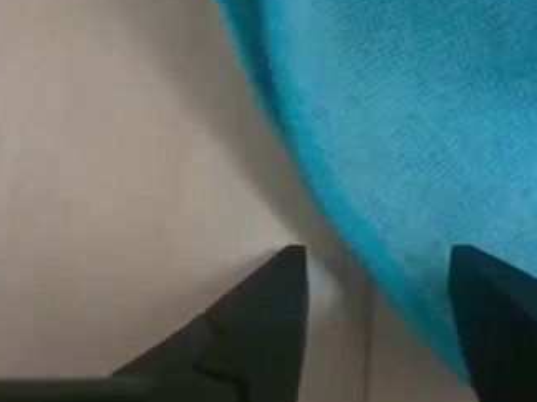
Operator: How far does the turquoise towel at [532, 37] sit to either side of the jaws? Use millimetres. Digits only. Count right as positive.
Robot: +38
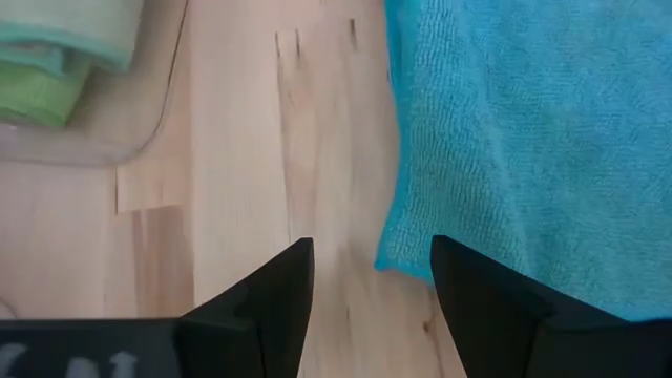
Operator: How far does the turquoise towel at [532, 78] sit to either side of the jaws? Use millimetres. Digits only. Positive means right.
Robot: +69
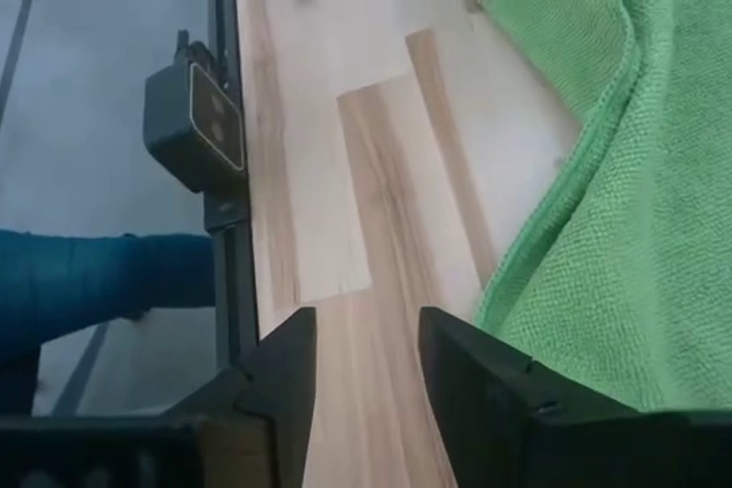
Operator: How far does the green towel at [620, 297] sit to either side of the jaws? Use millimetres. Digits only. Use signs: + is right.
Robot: +96
